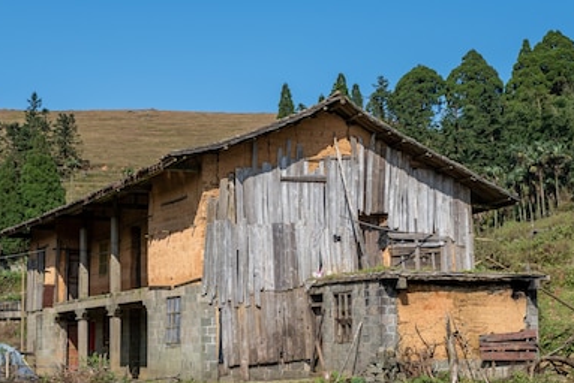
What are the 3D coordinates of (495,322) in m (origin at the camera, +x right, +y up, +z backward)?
(5.06, -3.19, -22.05)

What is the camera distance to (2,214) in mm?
61348

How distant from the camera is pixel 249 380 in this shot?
22096 mm

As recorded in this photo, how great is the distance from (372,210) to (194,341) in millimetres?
6107

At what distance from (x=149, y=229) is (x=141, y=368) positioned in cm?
453

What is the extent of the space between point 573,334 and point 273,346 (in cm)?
832

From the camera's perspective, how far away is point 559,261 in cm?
4004

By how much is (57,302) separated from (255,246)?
11741 millimetres

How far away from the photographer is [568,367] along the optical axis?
2191 cm

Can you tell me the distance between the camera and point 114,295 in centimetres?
2623

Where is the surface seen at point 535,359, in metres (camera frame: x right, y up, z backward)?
(6.02, -4.08, -21.99)

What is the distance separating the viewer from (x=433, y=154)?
2530 centimetres

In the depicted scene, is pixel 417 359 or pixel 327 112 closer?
pixel 417 359

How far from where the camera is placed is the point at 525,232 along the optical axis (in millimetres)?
48657

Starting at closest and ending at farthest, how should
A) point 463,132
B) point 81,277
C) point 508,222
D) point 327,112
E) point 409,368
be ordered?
point 409,368 → point 327,112 → point 81,277 → point 508,222 → point 463,132

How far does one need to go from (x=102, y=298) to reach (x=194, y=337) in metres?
5.63

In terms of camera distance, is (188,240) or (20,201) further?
(20,201)

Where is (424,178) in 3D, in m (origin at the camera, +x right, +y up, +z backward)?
(3.96, 0.37, -26.01)

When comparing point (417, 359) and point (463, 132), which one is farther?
point (463, 132)

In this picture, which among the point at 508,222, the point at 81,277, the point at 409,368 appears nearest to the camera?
the point at 409,368

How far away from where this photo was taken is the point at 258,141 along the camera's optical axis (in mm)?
23606

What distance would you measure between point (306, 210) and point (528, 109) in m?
54.8

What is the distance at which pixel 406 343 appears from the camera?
67.7 ft
